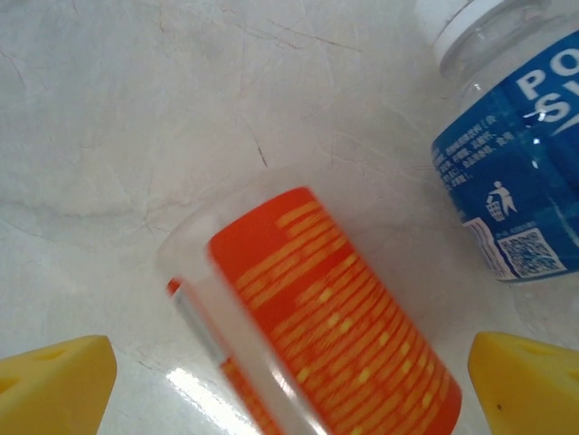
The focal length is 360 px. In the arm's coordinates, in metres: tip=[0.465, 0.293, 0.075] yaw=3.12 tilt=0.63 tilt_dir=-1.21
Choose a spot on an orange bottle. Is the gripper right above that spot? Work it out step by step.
Orange bottle: at (330, 327)
Where the gripper would land: (290, 353)
Offset right in the picture ≈ 0.011 m
Offset up in the picture ≈ 0.007 m
Picture right, in the arm's axes = (cos(yaw), sin(yaw)) = (cos(3.12), sin(3.12)) = (-1.000, 0.022)
Picture up, in the arm's axes = (-sin(yaw), cos(yaw)) = (-0.022, -1.000)
Move = offset right × picture right + offset up × picture up = 0.011 × (-1.000, 0.022) + 0.007 × (-0.022, -1.000) = (-0.011, -0.007) m
Target = tip + move = (0.465, 0.293) + (-0.011, -0.007) = (0.454, 0.286) m
Length of the move = √((-0.011)² + (-0.007)²) = 0.013 m
Lined up (within 0.02 m)? 0.013 < 0.02, so yes
